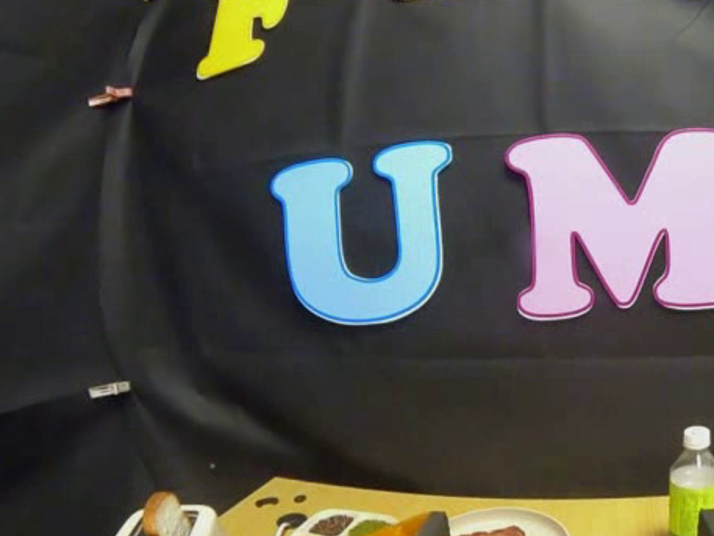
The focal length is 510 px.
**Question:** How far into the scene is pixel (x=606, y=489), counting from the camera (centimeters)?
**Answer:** Approximately 68.7 centimeters.

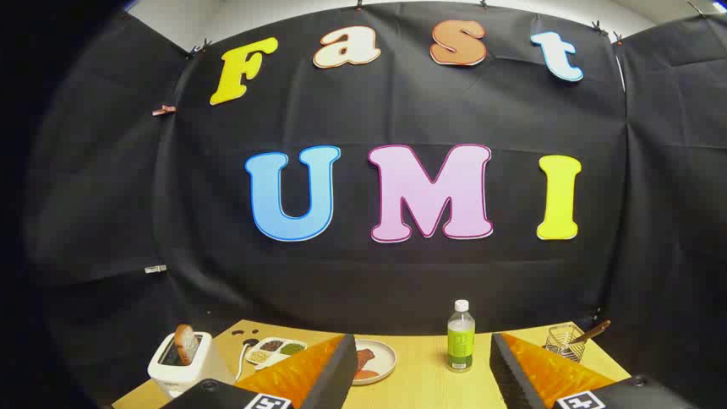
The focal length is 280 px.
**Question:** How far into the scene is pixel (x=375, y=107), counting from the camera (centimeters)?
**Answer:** Approximately 82.1 centimeters.

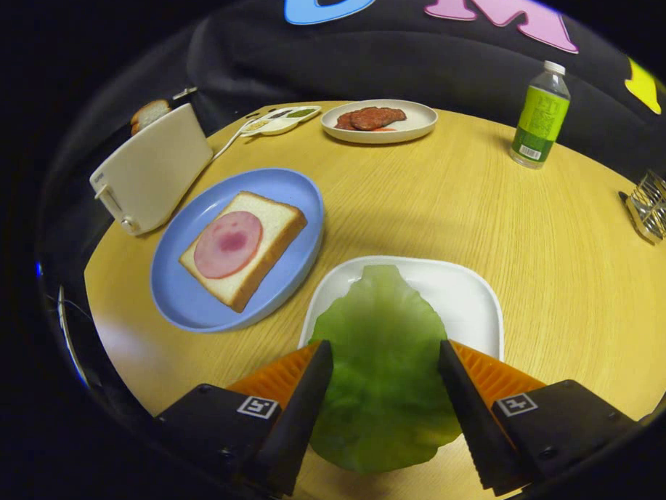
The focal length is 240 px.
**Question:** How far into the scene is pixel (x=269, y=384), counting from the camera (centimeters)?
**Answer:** Approximately 9.4 centimeters.

